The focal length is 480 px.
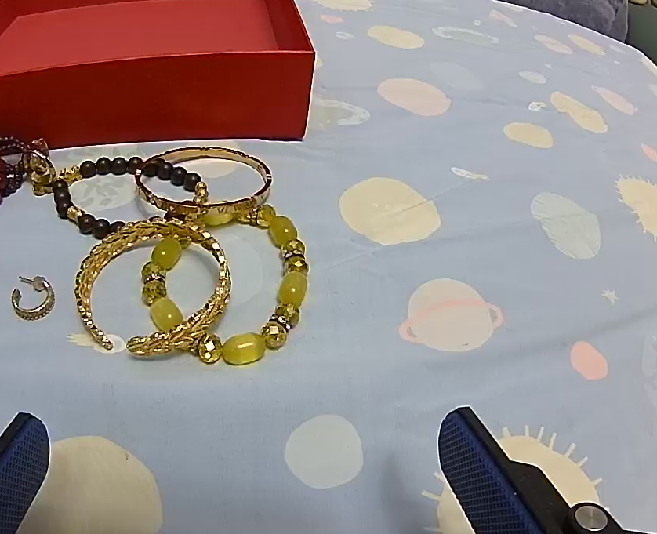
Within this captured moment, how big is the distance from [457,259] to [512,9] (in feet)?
1.57

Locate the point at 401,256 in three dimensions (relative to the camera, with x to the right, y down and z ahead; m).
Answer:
(0.031, -0.004, 0.202)

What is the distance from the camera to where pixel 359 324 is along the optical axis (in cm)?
17.6

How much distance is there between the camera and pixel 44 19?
0.33 m

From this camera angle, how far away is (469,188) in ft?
0.79

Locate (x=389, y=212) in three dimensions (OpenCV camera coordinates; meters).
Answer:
(0.028, -0.025, 0.219)

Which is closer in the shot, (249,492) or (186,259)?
(249,492)

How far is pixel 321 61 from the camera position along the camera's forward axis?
1.033ft

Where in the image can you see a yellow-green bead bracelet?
(282, 290)

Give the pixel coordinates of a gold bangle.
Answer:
(204, 188)

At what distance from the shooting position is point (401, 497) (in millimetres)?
136

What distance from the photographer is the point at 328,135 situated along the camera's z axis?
25.3 centimetres

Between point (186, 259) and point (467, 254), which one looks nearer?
point (186, 259)

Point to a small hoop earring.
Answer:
(33, 299)

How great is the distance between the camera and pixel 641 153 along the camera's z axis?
32.0 centimetres

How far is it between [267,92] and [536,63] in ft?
0.98

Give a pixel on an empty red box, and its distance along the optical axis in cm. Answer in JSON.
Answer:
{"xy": [117, 31], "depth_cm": 31.8}

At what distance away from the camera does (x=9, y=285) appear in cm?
16.2

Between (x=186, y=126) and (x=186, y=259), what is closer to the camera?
(x=186, y=259)

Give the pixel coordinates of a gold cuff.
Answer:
(218, 281)

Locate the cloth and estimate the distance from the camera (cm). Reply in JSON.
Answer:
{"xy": [478, 227], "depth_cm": 22.2}

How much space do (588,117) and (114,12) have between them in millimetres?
399

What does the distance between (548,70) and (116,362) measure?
1.376 ft
